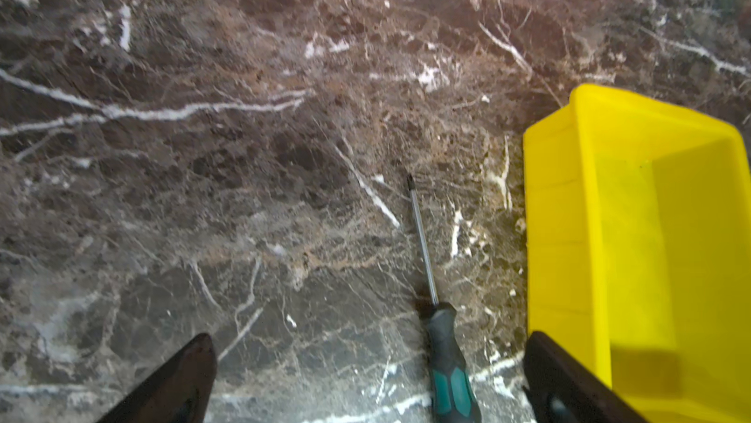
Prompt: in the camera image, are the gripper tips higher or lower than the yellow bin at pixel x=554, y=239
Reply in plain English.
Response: The gripper tips are lower in the camera image.

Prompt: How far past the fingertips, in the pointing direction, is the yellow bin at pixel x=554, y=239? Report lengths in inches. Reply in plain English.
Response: Looking down the gripper's axis, the fingertips are behind the yellow bin at pixel x=554, y=239 by 5.5 inches.

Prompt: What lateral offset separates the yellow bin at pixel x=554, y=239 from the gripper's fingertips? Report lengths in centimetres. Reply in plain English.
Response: I need to move sideways to line up with the yellow bin at pixel x=554, y=239, and the move is 14.8 centimetres to the right.

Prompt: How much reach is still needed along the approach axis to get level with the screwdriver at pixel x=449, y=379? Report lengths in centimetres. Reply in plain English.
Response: In the gripper's forward direction, the gap from the tips to the screwdriver at pixel x=449, y=379 measures 7.3 centimetres.

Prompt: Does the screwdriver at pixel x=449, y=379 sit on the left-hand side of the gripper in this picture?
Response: Nope

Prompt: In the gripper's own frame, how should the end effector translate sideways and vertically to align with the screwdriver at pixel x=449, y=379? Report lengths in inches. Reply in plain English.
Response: The in-plane displacement from the gripper axis to the screwdriver at pixel x=449, y=379 amounts to 2.2 inches to the right and 5.2 inches down.

